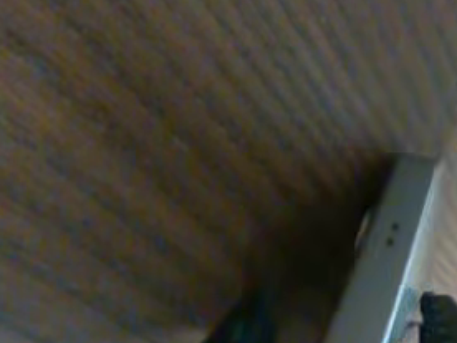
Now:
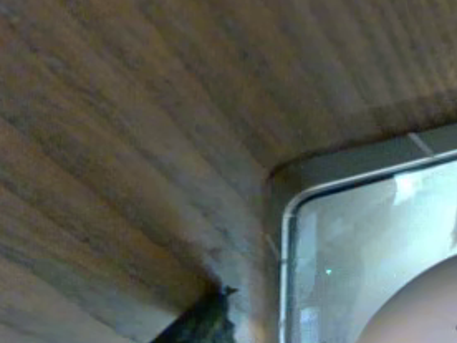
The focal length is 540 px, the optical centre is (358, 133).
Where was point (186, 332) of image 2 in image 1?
on the gripper
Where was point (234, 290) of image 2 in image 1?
moved
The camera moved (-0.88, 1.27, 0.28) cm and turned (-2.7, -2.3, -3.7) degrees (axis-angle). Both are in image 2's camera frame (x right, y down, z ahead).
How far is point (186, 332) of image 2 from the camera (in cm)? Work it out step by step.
Match in image 1: it moves with the camera, so can't triangulate
Depth ≈ 7.7 cm
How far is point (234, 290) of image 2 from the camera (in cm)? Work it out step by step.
Match in image 1: it moved, so can't triangulate
Depth ≈ 9.7 cm
